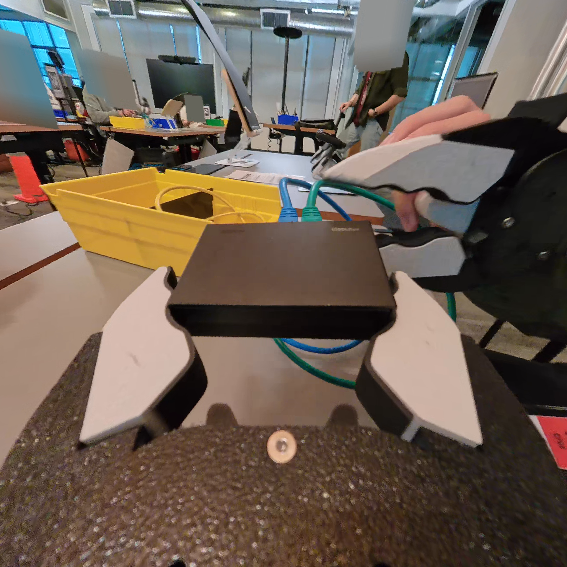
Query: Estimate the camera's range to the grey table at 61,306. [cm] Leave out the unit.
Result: 28.6
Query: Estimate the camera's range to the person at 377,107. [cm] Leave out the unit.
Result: 257.2
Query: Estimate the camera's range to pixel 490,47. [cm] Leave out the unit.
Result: 271.7
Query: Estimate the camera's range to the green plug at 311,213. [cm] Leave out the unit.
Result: 14.1
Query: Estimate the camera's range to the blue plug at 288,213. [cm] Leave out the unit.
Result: 14.6
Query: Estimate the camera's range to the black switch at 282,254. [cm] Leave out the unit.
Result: 10.3
